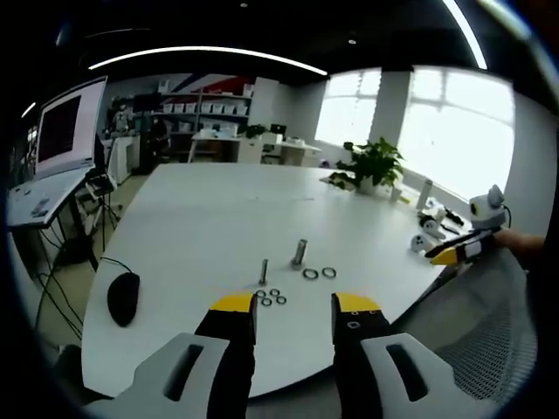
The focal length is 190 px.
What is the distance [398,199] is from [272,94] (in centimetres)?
565.3

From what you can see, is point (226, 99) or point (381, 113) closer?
point (381, 113)

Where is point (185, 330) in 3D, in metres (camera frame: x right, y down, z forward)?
(-0.160, 0.178, 0.204)

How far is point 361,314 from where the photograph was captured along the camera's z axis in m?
0.080

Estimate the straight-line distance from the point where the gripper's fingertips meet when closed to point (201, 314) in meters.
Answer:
0.215

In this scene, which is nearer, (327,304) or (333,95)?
(327,304)

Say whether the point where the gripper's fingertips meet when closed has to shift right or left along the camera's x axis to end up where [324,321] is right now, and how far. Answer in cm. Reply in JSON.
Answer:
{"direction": "right", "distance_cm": 6.0}

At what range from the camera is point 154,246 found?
1.117 ft

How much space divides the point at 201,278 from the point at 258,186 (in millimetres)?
580

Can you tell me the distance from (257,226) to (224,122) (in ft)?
18.313

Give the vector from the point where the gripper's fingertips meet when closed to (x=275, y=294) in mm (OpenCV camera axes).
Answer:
(-26, 99, 190)

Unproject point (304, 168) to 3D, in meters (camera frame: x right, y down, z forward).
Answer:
(0.101, -0.334, 1.371)

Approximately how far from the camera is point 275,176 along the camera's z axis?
1.022 metres

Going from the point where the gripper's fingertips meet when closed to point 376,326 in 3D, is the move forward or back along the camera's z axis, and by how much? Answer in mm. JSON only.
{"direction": "back", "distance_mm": 56}

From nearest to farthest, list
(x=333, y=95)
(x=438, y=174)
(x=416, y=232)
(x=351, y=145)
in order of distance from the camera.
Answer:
(x=416, y=232) < (x=351, y=145) < (x=438, y=174) < (x=333, y=95)

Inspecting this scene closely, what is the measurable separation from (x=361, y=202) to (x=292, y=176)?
0.432 m

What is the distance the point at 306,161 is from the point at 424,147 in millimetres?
2175

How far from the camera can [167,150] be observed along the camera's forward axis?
3.825 meters

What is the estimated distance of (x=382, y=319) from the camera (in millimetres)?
72

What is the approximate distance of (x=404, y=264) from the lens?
18.03 inches

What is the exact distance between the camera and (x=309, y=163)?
11.525 feet

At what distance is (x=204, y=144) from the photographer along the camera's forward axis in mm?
4476

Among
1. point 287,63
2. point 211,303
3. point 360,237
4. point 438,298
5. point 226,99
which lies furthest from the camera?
point 226,99

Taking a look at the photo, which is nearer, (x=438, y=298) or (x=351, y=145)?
(x=438, y=298)

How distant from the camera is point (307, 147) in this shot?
3.376m

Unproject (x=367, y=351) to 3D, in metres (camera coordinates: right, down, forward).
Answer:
(0.027, 0.050, 0.048)

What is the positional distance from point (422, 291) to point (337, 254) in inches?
10.23
